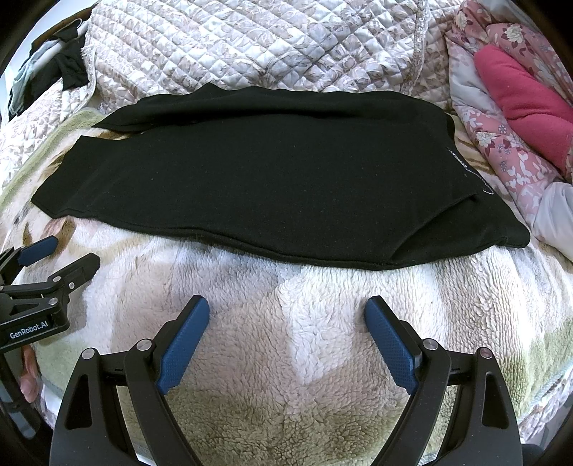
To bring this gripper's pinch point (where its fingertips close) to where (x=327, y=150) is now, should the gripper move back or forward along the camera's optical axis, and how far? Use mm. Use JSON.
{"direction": "forward", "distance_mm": 45}

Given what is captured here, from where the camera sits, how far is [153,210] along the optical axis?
0.142 m

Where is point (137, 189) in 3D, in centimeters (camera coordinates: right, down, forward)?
(-12.9, -4.4, 15.9)

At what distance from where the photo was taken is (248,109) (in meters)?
0.227

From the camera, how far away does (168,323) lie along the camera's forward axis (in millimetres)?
81

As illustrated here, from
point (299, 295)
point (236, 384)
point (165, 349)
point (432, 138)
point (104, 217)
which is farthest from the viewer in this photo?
point (432, 138)

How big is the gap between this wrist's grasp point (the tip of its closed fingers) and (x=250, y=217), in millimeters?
55

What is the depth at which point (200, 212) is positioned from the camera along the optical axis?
136mm

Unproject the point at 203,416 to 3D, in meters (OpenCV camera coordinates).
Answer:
(-0.039, 0.084, 0.075)

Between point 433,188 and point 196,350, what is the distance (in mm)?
193

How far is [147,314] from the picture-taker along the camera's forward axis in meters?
0.103

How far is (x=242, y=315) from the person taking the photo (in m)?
0.107

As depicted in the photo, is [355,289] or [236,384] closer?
[236,384]

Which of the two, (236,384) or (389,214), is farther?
(389,214)

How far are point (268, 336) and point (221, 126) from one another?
221 mm

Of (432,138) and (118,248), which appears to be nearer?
(118,248)

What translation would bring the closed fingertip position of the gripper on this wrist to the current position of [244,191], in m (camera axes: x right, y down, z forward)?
(-0.029, -0.070, 0.018)

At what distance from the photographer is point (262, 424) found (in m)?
0.074

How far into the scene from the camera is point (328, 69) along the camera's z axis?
31.2 cm

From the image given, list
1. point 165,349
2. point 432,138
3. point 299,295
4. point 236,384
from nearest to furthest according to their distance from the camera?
point 165,349
point 236,384
point 299,295
point 432,138

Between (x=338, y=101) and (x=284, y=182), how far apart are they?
0.161m

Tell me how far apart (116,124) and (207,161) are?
277mm

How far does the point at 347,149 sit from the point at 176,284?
0.169 meters

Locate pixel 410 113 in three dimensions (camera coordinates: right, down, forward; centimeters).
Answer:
(15.4, -15.6, 20.5)

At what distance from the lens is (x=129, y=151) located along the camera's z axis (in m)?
0.210

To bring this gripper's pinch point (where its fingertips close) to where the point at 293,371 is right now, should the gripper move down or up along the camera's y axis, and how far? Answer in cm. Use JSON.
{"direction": "down", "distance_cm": 2.5}

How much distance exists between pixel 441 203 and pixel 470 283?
0.062m
